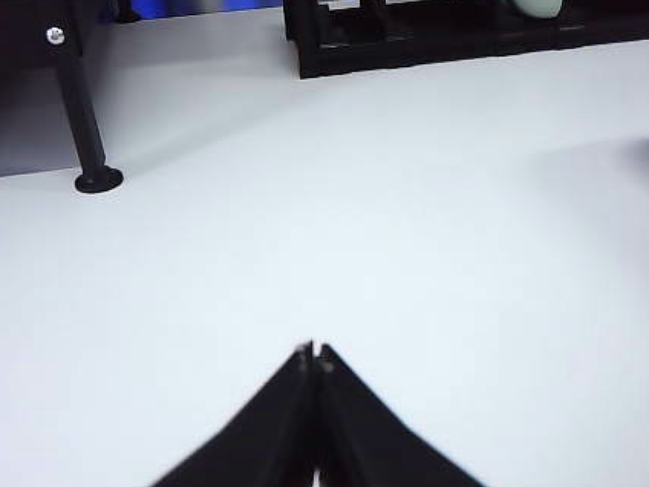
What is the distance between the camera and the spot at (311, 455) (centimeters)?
11
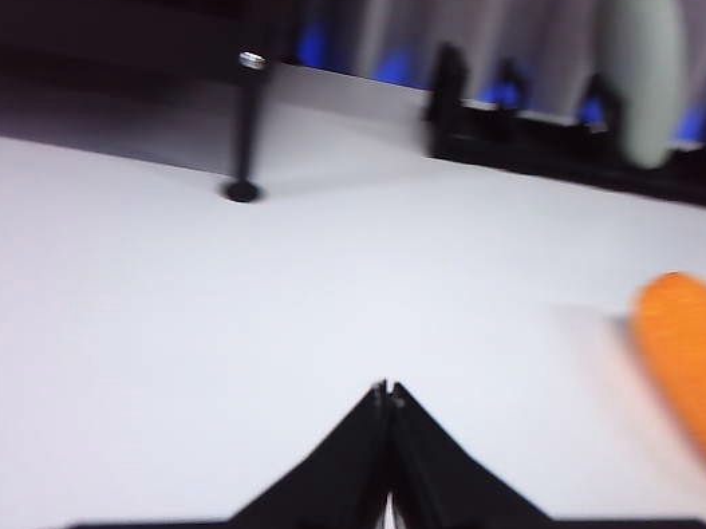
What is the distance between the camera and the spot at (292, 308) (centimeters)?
34
